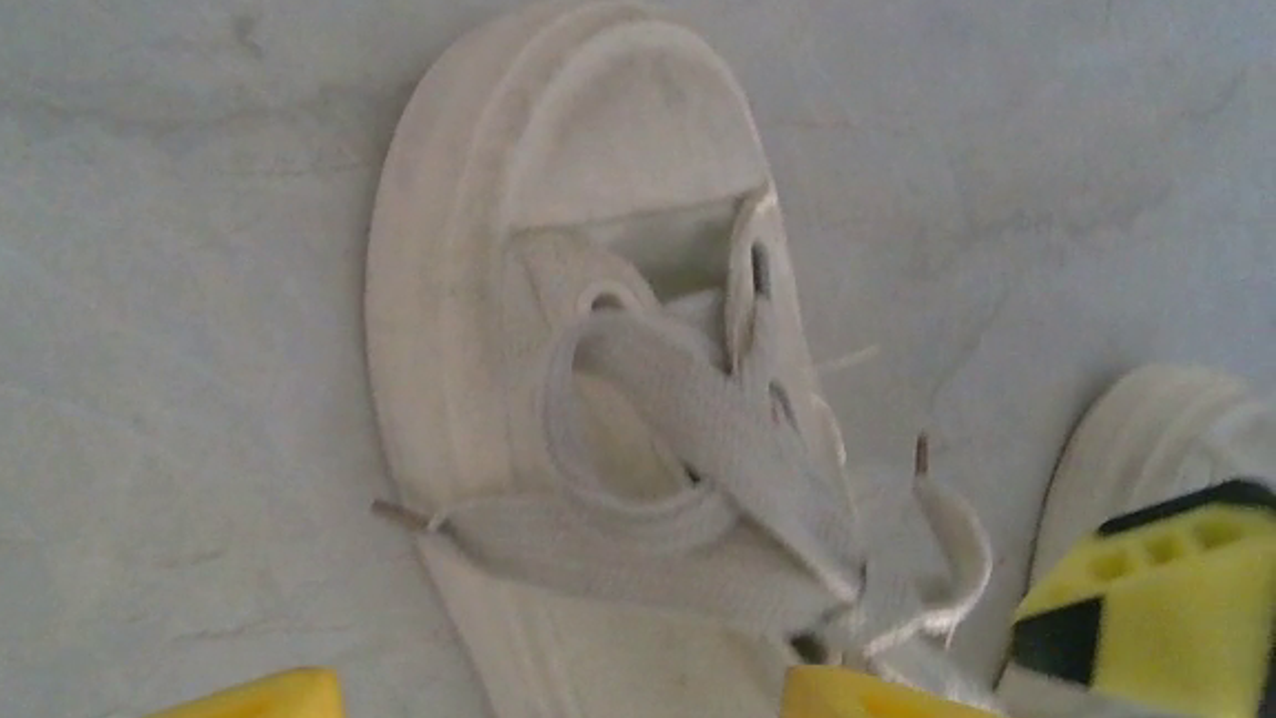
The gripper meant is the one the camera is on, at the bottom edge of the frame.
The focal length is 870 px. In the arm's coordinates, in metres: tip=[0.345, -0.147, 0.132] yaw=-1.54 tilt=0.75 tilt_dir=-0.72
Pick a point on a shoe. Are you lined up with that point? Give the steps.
Shoe: pixel (608, 431)
Spot straight below the gripper: (278, 579)
Error right in the image: about 0.046 m
Error up in the image: about 0.032 m
Image right, in the arm's axes = (cos(yaw), sin(yaw)) = (cos(-1.54), sin(-1.54)) = (0.031, -1.000)
Image up, in the arm's axes = (-sin(yaw), cos(yaw)) = (1.000, 0.031)
Move = error right * image right + error up * image up = 0.046 * (0.031, -1.000) + 0.032 * (1.000, 0.031) = (0.033, -0.045) m
New position = tip + move = (0.345, -0.147) + (0.033, -0.045) = (0.378, -0.192) m
Distance to move = sqrt(0.033^2 + (-0.045)^2) = 0.056 m
Lined up (within 0.02 m)? 0.056 >= 0.02, so no
